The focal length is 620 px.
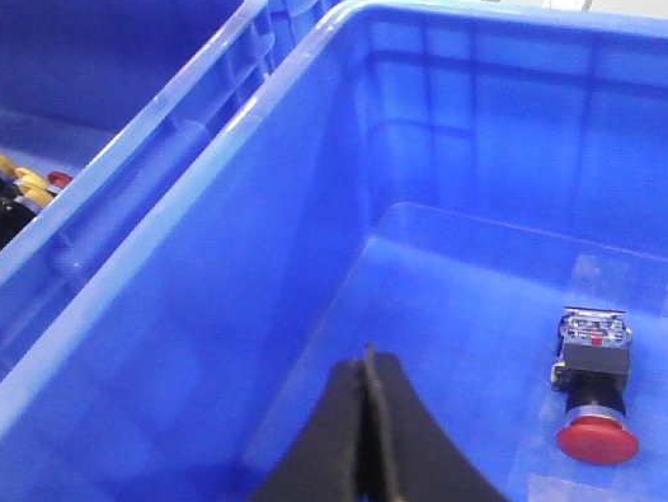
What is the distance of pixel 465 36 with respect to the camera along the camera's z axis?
1.046 ft

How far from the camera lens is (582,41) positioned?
0.954 feet

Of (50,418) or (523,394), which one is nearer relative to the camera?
(50,418)

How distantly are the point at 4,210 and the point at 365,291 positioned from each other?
0.295m

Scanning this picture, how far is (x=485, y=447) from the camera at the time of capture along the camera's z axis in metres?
0.324

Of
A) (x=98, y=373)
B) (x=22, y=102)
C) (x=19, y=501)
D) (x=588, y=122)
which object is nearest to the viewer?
(x=19, y=501)

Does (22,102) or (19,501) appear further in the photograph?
(22,102)

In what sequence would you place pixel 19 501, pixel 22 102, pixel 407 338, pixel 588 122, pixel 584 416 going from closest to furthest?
pixel 19 501 < pixel 584 416 < pixel 588 122 < pixel 407 338 < pixel 22 102

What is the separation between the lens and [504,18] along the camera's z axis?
302 mm

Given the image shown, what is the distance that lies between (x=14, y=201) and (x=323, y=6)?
281 millimetres

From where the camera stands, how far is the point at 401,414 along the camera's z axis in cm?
9.1

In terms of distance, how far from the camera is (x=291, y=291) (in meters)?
0.347

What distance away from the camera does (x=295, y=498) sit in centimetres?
7.3

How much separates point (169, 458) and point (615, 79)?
0.891 ft

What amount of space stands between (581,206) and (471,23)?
13.0 cm

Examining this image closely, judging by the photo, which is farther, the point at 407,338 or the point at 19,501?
the point at 407,338

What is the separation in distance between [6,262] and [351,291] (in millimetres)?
202

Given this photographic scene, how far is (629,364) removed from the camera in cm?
30.9

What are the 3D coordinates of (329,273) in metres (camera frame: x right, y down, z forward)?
(-0.003, 0.014, 0.385)

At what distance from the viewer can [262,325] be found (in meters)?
0.327

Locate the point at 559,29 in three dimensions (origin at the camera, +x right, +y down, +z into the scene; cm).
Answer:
(10.8, -10.6, 29.2)

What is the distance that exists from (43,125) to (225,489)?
1.408 ft

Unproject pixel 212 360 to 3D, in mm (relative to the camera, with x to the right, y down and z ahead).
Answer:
(-56, 50, 293)
